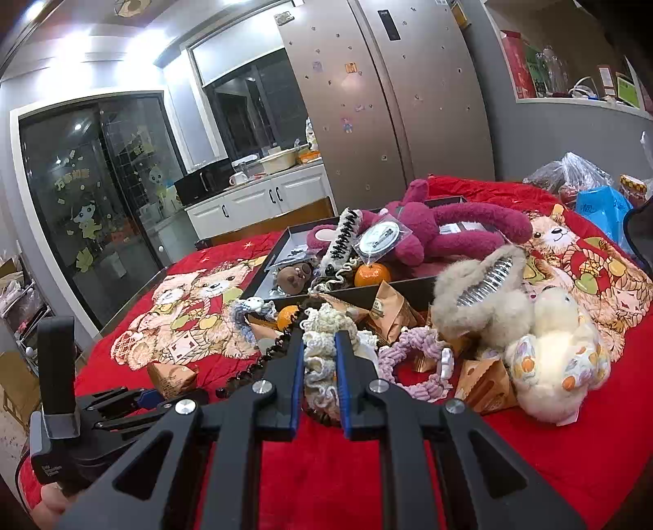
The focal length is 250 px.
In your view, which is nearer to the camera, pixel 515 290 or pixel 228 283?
pixel 515 290

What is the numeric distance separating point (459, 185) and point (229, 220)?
5.986 ft

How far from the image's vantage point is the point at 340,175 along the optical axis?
121.7 cm

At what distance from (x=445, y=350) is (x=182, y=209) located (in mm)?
2471

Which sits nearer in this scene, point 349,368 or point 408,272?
point 349,368

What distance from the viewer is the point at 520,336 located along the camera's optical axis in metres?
0.133

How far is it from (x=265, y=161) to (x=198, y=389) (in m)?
1.802

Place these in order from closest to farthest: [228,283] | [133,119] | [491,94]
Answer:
[228,283] → [491,94] → [133,119]

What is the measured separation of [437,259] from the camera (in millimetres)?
286

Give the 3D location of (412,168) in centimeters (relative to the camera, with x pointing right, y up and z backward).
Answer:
(45.9, 52.0, -111.3)

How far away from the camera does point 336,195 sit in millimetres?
1282

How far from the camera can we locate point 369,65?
86.1 cm

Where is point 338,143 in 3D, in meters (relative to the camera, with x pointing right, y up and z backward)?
(0.092, 0.640, -1.122)

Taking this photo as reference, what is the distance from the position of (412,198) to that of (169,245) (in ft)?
7.132

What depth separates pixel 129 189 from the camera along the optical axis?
146.4 centimetres

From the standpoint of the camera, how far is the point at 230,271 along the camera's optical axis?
461mm

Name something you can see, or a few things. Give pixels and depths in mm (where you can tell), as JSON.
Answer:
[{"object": "cream crocheted scrunchie", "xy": [321, 350], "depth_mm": 108}, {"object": "cream plush toy", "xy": [558, 358]}, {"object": "grey fluffy hair clip", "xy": [482, 294], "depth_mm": 160}, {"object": "lilac crocheted scrunchie", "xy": [407, 358], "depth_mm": 189}]

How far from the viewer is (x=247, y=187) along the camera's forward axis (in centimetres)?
175.8
